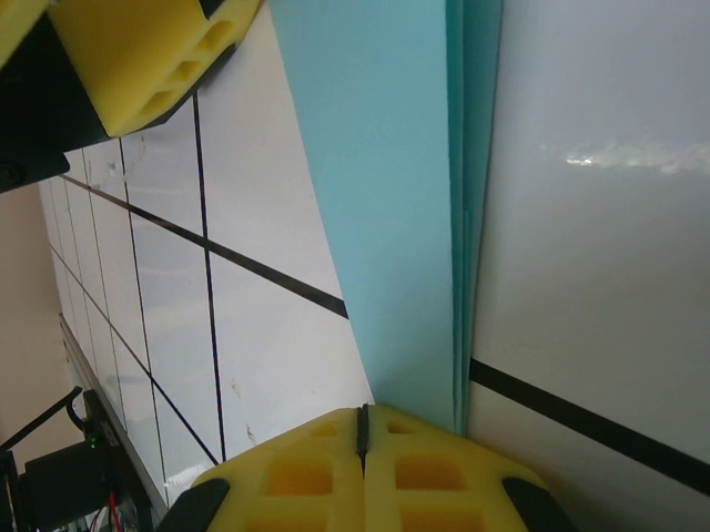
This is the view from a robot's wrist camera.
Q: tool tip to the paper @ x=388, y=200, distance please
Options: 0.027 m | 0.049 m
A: 0.049 m
